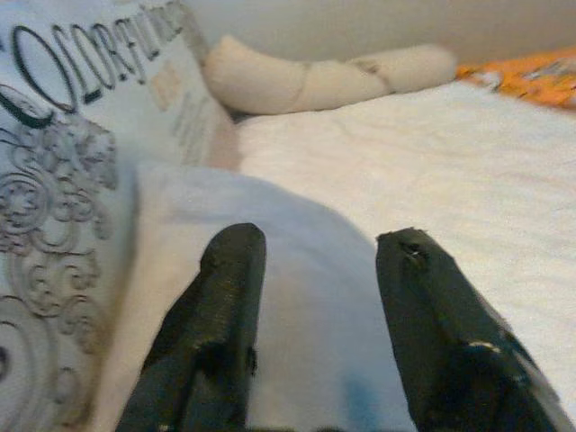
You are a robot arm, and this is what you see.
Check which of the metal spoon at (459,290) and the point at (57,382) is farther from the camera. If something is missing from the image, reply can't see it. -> can't see it
Which is farther out, the orange cloth at (526,74) or the point at (139,219)? If something is missing from the image, reply can't see it. -> The orange cloth at (526,74) is the more distant one.
Is the point at (494,244) more in the foreground than the point at (224,252)? -> No.
